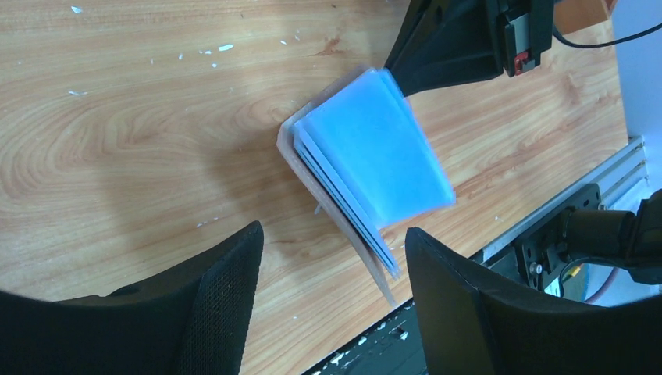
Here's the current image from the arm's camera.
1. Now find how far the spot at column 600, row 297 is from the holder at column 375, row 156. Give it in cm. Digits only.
43.9
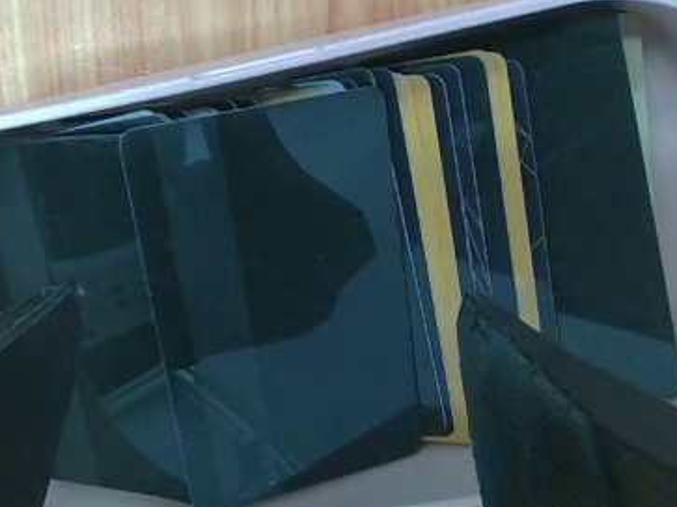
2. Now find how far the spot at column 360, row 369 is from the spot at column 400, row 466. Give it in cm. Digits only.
2.6
